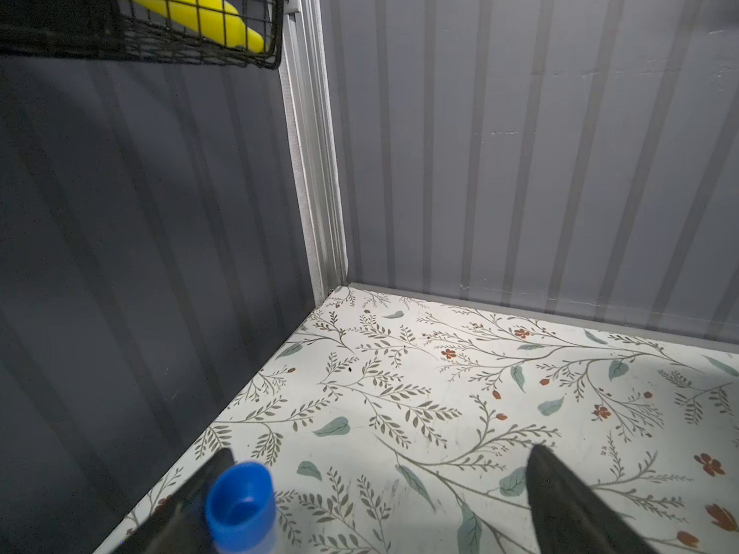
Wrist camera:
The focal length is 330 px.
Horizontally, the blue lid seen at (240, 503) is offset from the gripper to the left.
